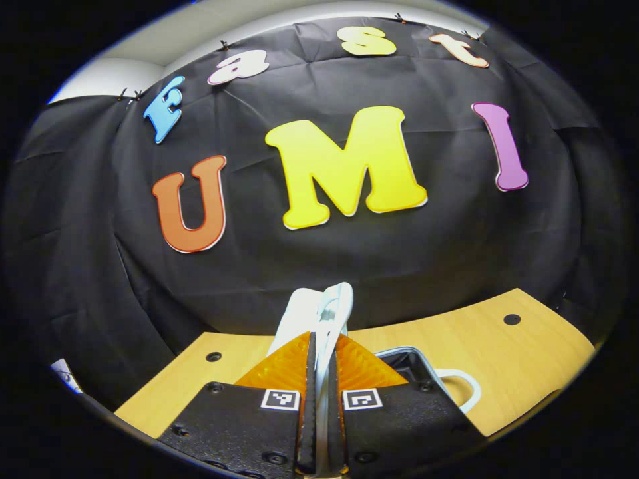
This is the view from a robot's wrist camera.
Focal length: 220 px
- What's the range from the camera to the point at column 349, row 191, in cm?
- Roughly 43.4 centimeters
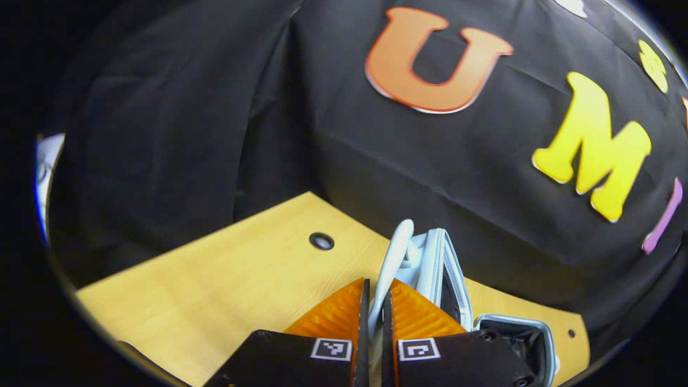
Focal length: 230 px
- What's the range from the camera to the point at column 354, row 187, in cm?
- Roughly 51.2 centimeters
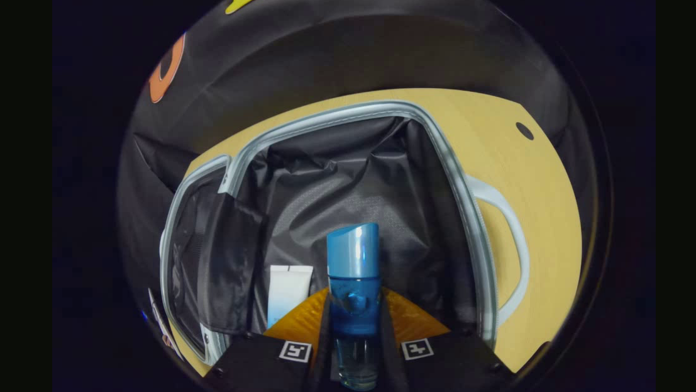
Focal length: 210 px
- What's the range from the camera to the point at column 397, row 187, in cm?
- Roughly 23.3 centimeters
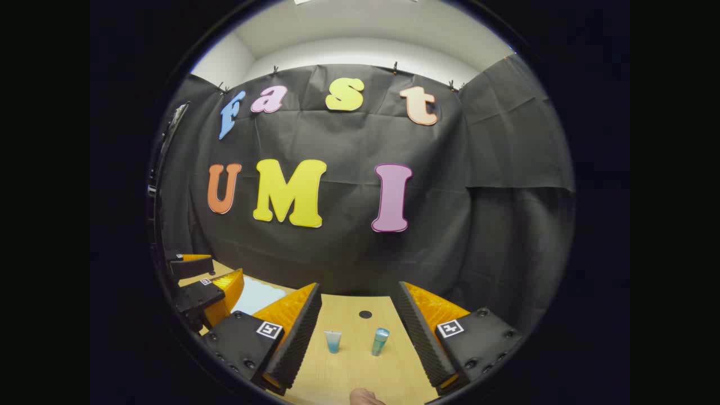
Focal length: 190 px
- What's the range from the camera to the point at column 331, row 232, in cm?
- Roughly 79.4 centimeters
